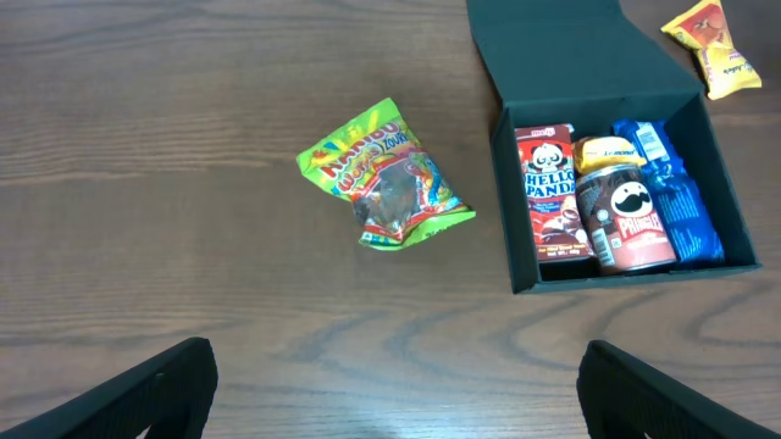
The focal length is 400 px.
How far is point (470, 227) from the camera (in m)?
0.444
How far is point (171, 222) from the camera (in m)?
0.465
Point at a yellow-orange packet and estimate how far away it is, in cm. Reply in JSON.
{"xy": [698, 28], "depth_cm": 47.0}
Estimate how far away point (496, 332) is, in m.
0.411
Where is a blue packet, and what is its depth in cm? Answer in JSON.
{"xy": [671, 184], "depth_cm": 39.3}
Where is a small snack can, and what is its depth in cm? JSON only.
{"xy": [632, 248], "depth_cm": 36.2}
